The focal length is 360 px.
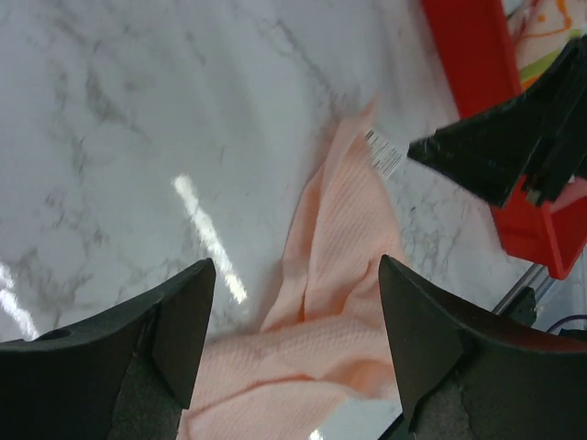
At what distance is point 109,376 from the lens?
0.068m

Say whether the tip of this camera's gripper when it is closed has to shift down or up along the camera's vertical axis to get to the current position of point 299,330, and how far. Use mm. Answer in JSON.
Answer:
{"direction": "down", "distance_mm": 69}

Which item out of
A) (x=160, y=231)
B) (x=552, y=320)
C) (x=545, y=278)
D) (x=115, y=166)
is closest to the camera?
(x=115, y=166)

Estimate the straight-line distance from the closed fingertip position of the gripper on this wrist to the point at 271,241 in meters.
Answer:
0.150

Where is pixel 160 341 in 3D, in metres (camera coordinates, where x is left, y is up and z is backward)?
(0.036, -0.031, -0.092)

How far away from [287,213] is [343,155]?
0.066 m

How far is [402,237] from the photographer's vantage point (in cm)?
38.9

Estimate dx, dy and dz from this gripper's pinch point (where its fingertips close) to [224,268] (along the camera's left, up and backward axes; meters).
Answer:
(0.056, -0.017, -0.128)

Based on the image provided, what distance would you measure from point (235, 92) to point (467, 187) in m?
0.178

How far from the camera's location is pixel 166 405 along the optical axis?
9.7cm

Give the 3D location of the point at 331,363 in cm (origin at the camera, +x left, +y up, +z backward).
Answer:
(-2.9, -12.4, -31.4)

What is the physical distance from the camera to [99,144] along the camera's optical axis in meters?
0.219

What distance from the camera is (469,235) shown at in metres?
0.463

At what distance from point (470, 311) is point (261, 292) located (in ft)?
0.731

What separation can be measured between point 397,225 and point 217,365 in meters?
0.203

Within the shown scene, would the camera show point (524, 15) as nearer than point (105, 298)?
No

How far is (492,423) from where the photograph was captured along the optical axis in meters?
0.065

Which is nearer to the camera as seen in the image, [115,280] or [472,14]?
[115,280]

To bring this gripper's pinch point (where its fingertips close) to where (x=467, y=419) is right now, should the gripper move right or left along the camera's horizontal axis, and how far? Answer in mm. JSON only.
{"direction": "right", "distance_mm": 36}

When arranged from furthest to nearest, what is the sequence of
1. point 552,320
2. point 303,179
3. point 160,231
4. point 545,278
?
point 552,320, point 545,278, point 303,179, point 160,231

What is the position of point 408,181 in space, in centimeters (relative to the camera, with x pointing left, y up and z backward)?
(-11.7, 4.2, -38.3)

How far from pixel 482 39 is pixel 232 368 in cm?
36.3

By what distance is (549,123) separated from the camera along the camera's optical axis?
19.8 centimetres

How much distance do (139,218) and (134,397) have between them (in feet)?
0.589

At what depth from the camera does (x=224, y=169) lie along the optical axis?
10.49 inches

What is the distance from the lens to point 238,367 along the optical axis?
274 millimetres
